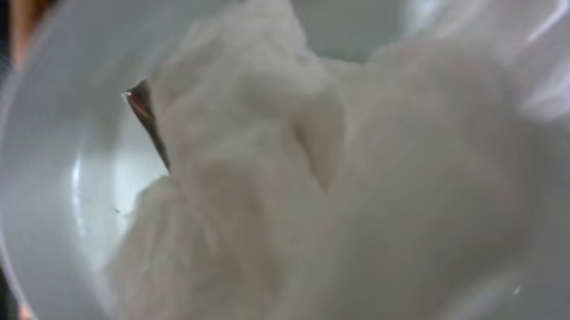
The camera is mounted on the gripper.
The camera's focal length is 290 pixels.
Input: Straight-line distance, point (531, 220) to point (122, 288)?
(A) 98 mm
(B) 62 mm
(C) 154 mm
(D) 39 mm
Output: C
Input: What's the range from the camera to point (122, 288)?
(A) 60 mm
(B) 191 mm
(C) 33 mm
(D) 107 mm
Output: D
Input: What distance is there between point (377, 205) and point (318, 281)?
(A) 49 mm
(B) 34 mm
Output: B
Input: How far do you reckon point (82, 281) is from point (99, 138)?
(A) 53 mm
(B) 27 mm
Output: A
